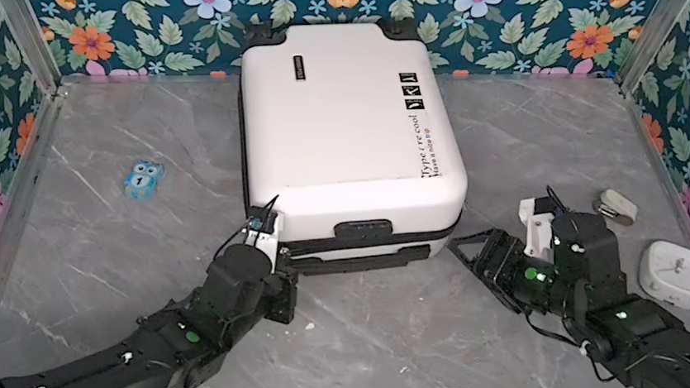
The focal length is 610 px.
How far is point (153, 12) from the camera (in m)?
1.13
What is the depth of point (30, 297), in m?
0.94
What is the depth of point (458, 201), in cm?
83.9
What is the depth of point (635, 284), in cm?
94.1
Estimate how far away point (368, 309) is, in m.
0.92
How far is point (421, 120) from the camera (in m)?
0.88
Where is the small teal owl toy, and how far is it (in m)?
(143, 179), 1.049 m
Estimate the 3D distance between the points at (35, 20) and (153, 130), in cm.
30.7
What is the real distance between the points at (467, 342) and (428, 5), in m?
0.60
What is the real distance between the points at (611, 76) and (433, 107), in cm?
54.6
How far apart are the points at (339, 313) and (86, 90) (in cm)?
68.4
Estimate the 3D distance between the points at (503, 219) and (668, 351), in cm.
45.3
